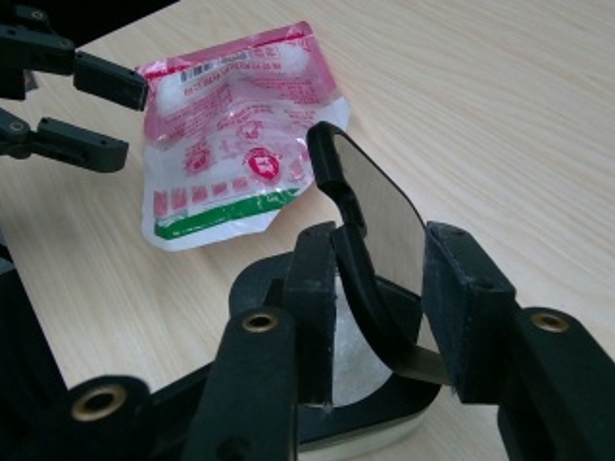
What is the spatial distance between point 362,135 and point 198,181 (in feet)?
0.418

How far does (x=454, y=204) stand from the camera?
0.274 meters

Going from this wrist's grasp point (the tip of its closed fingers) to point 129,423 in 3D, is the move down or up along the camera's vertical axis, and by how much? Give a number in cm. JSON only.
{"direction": "down", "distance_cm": 1.9}

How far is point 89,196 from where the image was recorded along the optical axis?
328 mm

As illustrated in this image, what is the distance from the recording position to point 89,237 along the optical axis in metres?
0.307

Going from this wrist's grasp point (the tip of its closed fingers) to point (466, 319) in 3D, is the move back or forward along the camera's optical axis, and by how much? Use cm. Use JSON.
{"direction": "back", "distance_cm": 3.8}

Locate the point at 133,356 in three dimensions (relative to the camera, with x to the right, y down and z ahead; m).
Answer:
(-0.100, 0.073, 0.253)

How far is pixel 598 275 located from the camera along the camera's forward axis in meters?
0.232

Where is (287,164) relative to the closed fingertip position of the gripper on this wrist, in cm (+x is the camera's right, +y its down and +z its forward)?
(-3.1, -5.0, 16.3)

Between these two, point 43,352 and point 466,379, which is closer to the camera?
point 466,379

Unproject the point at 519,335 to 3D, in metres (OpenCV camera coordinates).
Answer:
(0.035, 0.017, 0.066)

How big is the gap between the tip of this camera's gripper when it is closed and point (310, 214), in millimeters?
178

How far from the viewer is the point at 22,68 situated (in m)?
0.250

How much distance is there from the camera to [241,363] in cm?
6.2

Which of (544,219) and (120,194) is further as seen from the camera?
(120,194)

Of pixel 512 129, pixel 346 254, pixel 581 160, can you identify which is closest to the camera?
pixel 346 254

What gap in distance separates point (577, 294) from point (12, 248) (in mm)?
373

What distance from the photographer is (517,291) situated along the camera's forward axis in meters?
0.235

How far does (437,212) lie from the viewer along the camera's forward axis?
0.273 metres

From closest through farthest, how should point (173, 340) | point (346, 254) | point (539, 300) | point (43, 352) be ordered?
1. point (346, 254)
2. point (539, 300)
3. point (173, 340)
4. point (43, 352)

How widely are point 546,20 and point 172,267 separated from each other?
15.38 inches

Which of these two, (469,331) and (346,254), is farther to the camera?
(346,254)

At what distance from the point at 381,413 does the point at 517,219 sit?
0.580 feet

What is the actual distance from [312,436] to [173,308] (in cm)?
15.1

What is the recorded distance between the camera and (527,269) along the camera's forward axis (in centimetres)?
24.1

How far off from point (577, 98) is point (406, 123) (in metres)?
0.137

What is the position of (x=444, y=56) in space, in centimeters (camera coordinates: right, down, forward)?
(12.2, -15.4, 35.9)
